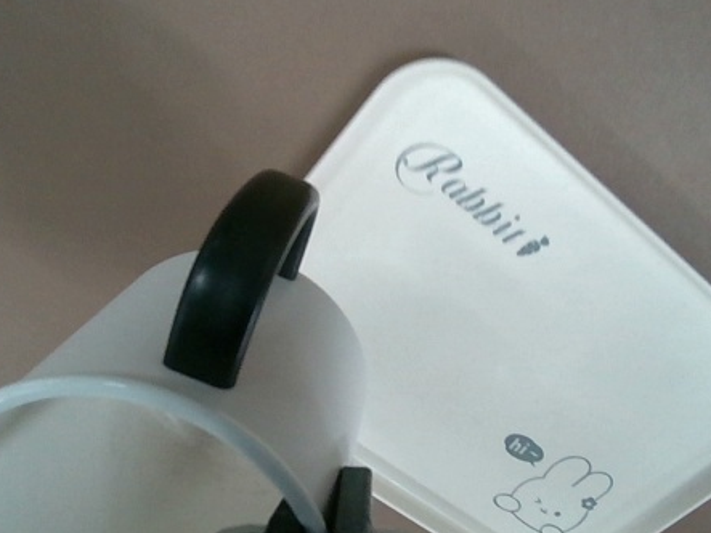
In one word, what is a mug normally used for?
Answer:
Drinking
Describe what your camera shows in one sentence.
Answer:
A white mug with a black handle is in front of a white tray that has the word 'Rabbit' and a small bunny drawing on it, all above a plain brownish surface.
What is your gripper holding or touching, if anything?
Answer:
The rim of a white mug
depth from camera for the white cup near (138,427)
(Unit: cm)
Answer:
It's 18.7 centimetres away.
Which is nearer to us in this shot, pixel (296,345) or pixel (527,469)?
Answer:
Pixel (296,345), it seems.
